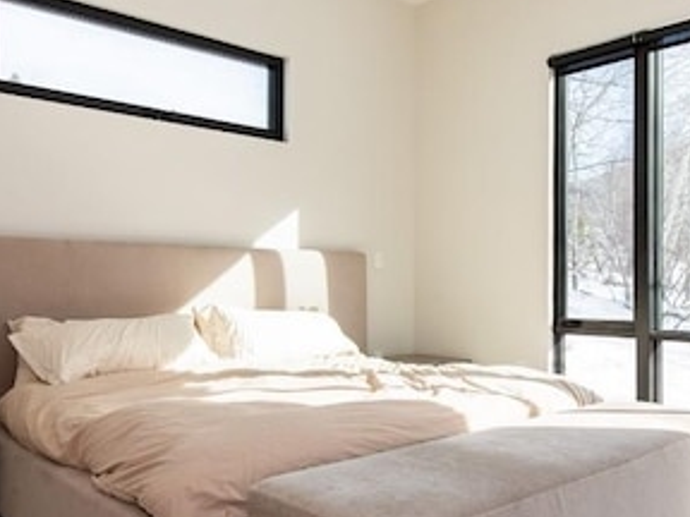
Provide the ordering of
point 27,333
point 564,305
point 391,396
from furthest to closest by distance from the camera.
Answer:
point 564,305
point 27,333
point 391,396

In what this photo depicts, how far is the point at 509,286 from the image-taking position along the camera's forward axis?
4.52 meters

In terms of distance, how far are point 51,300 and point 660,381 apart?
334 centimetres

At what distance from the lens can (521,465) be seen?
1780 mm

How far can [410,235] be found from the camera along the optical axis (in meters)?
5.24

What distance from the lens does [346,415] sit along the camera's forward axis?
2.17m

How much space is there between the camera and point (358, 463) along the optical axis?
1833mm

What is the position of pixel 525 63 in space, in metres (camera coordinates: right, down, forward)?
(1.21, -1.29, 4.46)

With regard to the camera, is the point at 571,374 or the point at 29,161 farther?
the point at 571,374

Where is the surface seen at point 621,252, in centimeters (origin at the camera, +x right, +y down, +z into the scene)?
(169, -3, 402)

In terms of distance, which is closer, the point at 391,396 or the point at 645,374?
the point at 391,396

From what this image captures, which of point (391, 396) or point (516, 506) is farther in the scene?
point (391, 396)

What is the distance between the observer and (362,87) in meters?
4.94

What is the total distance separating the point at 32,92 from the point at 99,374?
59.9 inches

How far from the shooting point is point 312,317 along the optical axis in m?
3.86

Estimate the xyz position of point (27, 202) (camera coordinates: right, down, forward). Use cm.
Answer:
(-158, -28, 346)

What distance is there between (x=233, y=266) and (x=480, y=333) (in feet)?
5.97

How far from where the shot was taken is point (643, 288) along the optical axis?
3.84 metres

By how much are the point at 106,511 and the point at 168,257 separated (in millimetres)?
1992

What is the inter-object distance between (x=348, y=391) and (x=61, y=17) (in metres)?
2.55

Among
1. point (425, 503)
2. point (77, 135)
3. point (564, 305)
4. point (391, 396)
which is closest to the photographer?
point (425, 503)

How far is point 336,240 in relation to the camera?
4.76 meters

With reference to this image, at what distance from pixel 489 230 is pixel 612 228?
2.86ft
